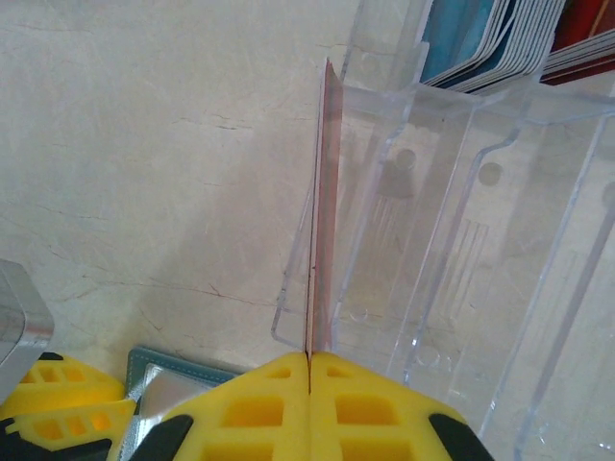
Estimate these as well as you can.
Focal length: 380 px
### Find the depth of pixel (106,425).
Around 0.170 meters.

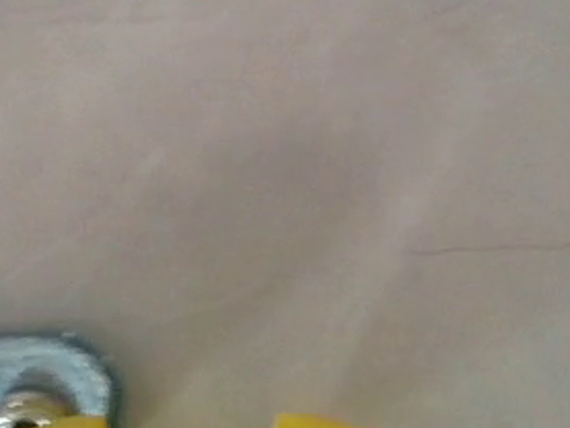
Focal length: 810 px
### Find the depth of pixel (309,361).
Around 0.100 meters.

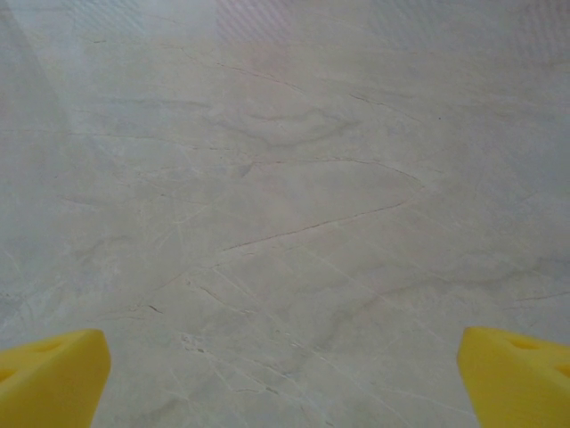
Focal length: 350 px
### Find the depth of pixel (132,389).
Around 0.131 meters.

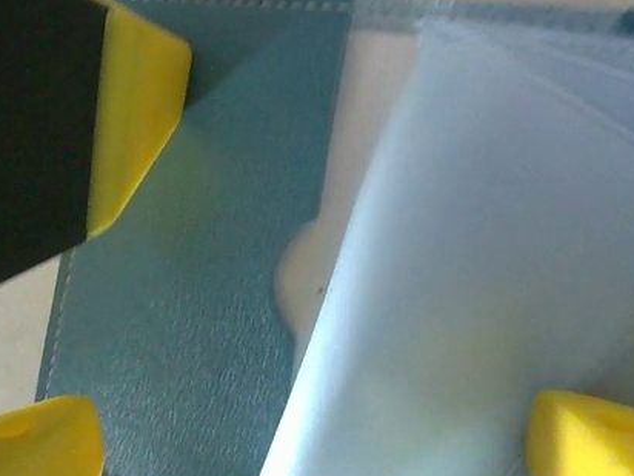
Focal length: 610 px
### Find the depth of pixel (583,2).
Around 0.091 meters.

